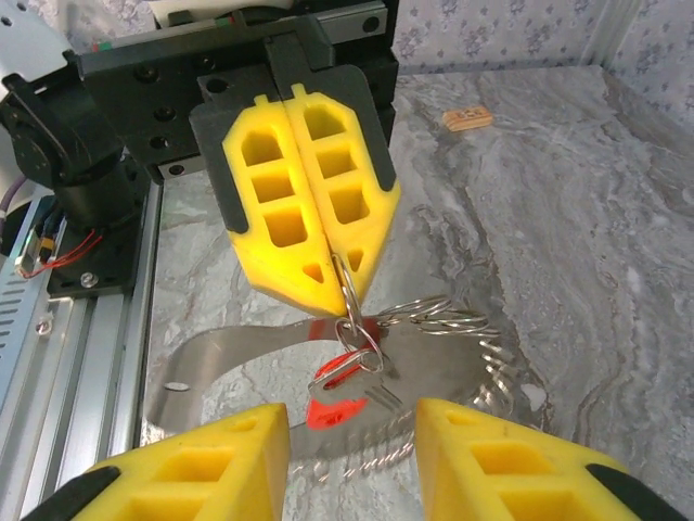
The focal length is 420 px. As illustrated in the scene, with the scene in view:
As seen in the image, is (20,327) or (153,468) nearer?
(153,468)

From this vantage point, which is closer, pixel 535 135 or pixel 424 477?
pixel 424 477

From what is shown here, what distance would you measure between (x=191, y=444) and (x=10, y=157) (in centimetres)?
55.6

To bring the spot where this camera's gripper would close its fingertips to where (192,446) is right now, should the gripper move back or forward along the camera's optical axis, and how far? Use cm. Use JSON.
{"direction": "back", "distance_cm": 2.2}

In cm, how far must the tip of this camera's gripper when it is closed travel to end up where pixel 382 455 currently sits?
22.5

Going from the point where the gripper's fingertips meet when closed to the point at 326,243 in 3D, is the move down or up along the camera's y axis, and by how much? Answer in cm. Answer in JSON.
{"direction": "up", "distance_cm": 4.0}

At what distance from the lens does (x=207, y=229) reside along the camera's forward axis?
0.428m

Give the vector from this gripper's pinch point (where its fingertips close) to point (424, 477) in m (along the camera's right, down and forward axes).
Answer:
(0.014, 0.009, -0.008)

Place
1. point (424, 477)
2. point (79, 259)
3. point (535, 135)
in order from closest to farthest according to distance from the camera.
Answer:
point (424, 477)
point (79, 259)
point (535, 135)

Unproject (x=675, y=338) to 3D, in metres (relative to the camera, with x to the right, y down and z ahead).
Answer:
(0.286, 0.068, 0.367)

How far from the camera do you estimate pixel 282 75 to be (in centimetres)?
12.2

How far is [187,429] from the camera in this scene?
0.301 m

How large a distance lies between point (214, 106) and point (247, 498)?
0.101 metres

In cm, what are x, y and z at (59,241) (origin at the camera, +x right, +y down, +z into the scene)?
(-28.0, -1.9, 40.5)

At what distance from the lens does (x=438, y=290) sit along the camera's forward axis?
390 millimetres

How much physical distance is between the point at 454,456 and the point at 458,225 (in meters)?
0.401

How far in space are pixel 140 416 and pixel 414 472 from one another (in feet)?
0.657

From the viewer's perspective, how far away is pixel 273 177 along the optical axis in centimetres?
11.8

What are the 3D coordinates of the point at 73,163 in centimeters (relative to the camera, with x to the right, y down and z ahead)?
(-21.3, -7.5, 32.4)

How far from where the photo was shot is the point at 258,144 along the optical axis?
122 millimetres

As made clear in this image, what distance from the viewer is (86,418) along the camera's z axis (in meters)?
0.301

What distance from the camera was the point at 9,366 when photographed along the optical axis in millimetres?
323

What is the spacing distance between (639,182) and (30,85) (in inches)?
24.45

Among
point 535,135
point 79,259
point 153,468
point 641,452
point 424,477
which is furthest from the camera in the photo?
point 535,135

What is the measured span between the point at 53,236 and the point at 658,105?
85.8 centimetres

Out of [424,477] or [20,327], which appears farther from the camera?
[20,327]

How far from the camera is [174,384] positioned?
12.58 inches
